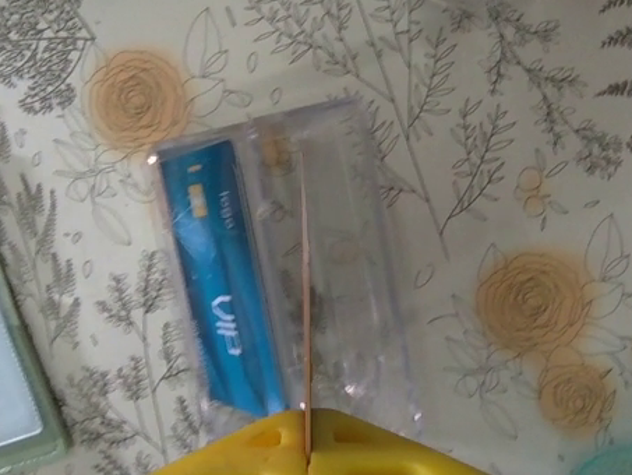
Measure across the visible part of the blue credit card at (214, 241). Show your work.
Real size ~ 9.2 cm
Edge pixels: (195, 149), (249, 412)
Size in pixels = sqrt((249 - 195)**2 + (412 - 149)**2) = 268 px
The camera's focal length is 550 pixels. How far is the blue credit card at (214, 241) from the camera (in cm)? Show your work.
Depth = focal length * real size / size in pixels = 550 * 9.2 / 268 = 18.9 cm
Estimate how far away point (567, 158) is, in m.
0.21
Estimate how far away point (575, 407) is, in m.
0.22
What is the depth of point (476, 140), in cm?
20.7
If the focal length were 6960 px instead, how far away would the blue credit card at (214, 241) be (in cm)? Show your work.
Depth = focal length * real size / size in pixels = 6960 * 9.2 / 268 = 238.9 cm
